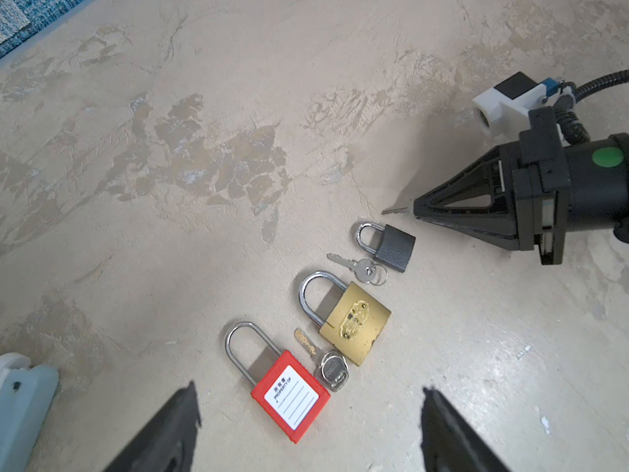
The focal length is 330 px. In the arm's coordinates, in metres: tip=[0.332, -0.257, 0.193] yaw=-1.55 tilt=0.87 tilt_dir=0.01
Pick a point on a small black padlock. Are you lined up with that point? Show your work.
Small black padlock: pixel (394, 246)
Going straight down, the gripper lands at: (303, 388)
Gap right in the picture ≈ 0.079 m
Gap up in the picture ≈ 0.102 m
Picture right, in the arm's axes = (cos(yaw), sin(yaw)) = (cos(-1.55), sin(-1.55)) = (0.021, -1.000)
Picture up, in the arm's axes = (-sin(yaw), cos(yaw)) = (1.000, 0.021)
Move = gap right × picture right + gap up × picture up = 0.079 × (0.021, -1.000) + 0.102 × (1.000, 0.021) = (0.104, -0.077) m
Target = tip + move = (0.332, -0.257) + (0.104, -0.077) = (0.436, -0.334) m
Length of the move = √(0.104² + (-0.077)²) = 0.129 m
Lined up (within 0.02 m)? 0.129 ≥ 0.02, so no
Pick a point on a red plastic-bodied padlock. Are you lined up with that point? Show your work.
Red plastic-bodied padlock: pixel (289, 398)
Going straight down, the gripper lands at: (303, 388)
Gap right in the picture ≈ -0.010 m
Gap up in the picture ≈ -0.006 m
Picture right, in the arm's axes = (cos(yaw), sin(yaw)) = (cos(-1.55), sin(-1.55)) = (0.021, -1.000)
Picture up, in the arm's axes = (-sin(yaw), cos(yaw)) = (1.000, 0.021)
Move = gap right × picture right + gap up × picture up = -0.010 × (0.021, -1.000) + (-0.006) × (1.000, 0.021) = (-0.006, 0.010) m
Target = tip + move = (0.332, -0.257) + (-0.006, 0.010) = (0.326, -0.247) m
Length of the move = √((-0.006)² + 0.010²) = 0.012 m
Lined up (within 0.02 m)? 0.012 < 0.02, so yes
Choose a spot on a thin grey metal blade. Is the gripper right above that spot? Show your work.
Thin grey metal blade: pixel (394, 209)
Going straight down, the gripper lands at: (303, 388)
Gap right in the picture ≈ 0.086 m
Gap up in the picture ≈ 0.139 m
Picture right, in the arm's axes = (cos(yaw), sin(yaw)) = (cos(-1.55), sin(-1.55)) = (0.021, -1.000)
Picture up, in the arm's axes = (-sin(yaw), cos(yaw)) = (1.000, 0.021)
Move = gap right × picture right + gap up × picture up = 0.086 × (0.021, -1.000) + 0.139 × (1.000, 0.021) = (0.141, -0.083) m
Target = tip + move = (0.332, -0.257) + (0.141, -0.083) = (0.473, -0.340) m
Length of the move = √(0.141² + (-0.083)²) = 0.164 m
Lined up (within 0.02 m)? 0.164 ≥ 0.02, so no
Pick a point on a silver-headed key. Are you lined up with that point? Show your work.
Silver-headed key: pixel (331, 368)
Going straight down, the gripper lands at: (303, 388)
Gap right in the picture ≈ 0.021 m
Gap up in the picture ≈ 0.012 m
Picture right, in the arm's axes = (cos(yaw), sin(yaw)) = (cos(-1.55), sin(-1.55)) = (0.021, -1.000)
Picture up, in the arm's axes = (-sin(yaw), cos(yaw)) = (1.000, 0.021)
Move = gap right × picture right + gap up × picture up = 0.021 × (0.021, -1.000) + 0.012 × (1.000, 0.021) = (0.012, -0.021) m
Target = tip + move = (0.332, -0.257) + (0.012, -0.021) = (0.344, -0.278) m
Length of the move = √(0.012² + (-0.021)²) = 0.024 m
Lined up (within 0.02 m)? 0.024 ≥ 0.02, so no
